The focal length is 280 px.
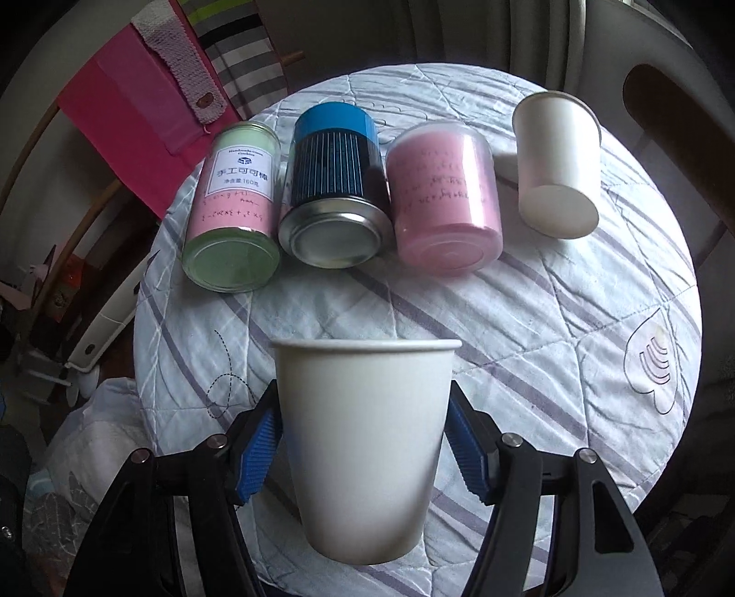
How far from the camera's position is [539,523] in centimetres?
9.7

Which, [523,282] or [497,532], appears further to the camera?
[523,282]

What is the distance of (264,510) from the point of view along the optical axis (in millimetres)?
131

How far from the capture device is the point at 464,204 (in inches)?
4.69

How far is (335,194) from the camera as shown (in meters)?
0.130

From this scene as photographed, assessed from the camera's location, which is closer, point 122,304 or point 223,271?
point 223,271

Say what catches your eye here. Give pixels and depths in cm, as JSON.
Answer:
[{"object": "green-and-pink tin", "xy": [234, 207], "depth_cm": 14.3}, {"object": "blue-and-black tin", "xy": [336, 184], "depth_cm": 13.2}, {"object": "tabletop", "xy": [551, 322], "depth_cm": 13.4}, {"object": "white paper cup", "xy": [368, 450], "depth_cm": 7.7}, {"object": "pink tin", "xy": [443, 193], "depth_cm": 12.1}]

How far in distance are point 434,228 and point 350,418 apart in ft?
0.296

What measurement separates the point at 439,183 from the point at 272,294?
0.125m

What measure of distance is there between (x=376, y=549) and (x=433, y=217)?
0.143 meters

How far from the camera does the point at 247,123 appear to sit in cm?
18.4

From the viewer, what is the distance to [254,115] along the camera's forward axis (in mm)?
743

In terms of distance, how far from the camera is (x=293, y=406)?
0.287 ft

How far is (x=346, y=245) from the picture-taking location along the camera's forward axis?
0.506ft

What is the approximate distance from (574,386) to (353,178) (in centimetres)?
16.3

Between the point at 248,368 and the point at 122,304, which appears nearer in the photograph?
the point at 248,368

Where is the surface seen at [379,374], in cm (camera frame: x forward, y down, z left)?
(7.7, 1.6, -0.5)

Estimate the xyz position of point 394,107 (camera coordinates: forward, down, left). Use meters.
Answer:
(0.234, -0.213, -0.034)
